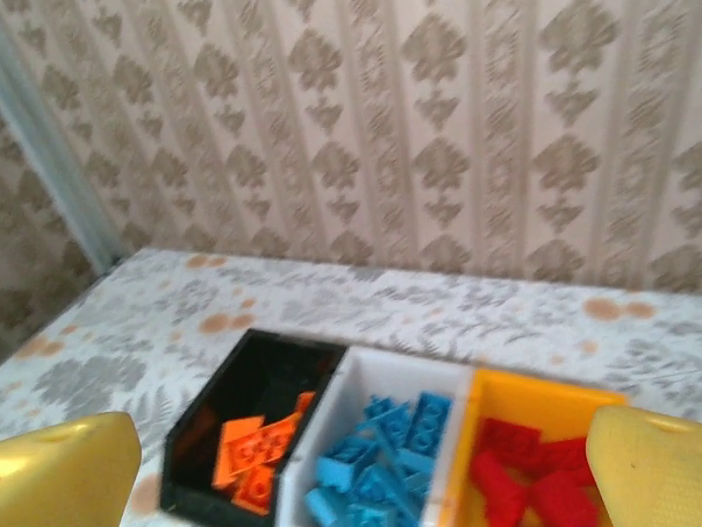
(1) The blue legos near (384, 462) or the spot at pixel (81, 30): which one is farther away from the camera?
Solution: The spot at pixel (81, 30) is farther.
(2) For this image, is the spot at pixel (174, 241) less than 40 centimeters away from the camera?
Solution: Nope.
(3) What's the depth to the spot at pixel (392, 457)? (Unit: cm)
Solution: It's about 38.0 centimeters away.
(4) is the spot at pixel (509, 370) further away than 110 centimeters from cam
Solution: Nope.
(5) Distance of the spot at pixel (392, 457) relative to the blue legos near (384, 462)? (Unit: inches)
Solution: approx 0.5 inches
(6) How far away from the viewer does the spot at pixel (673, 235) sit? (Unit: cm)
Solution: About 51.2 centimeters.
